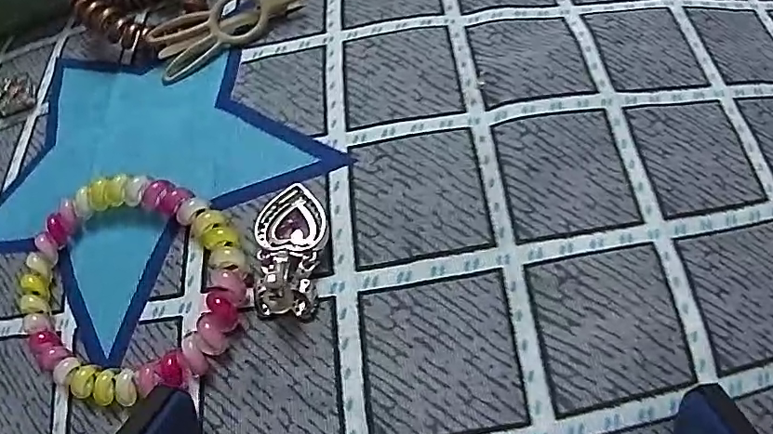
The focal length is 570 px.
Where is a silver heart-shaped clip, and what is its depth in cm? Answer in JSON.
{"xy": [288, 258], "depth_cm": 13.2}
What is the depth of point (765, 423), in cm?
10.9
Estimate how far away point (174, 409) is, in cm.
9.9
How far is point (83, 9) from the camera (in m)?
0.167
